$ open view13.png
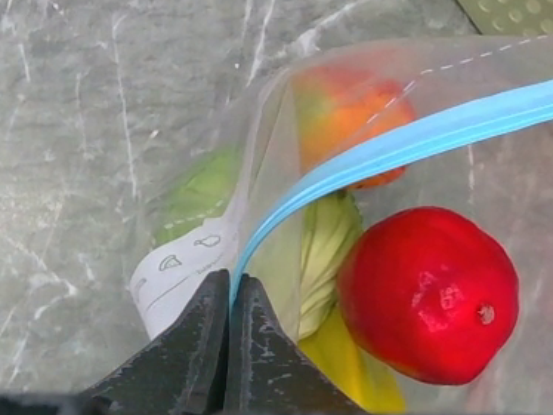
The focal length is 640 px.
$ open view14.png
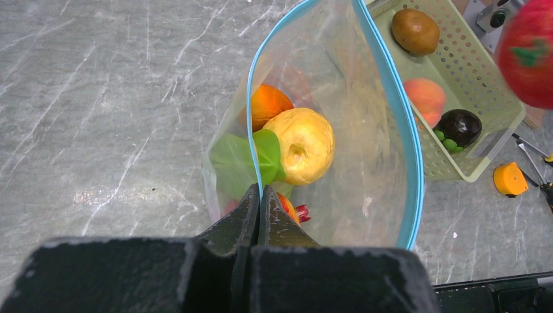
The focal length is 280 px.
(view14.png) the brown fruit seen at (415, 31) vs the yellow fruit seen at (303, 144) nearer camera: yellow fruit
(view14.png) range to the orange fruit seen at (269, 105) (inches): 10
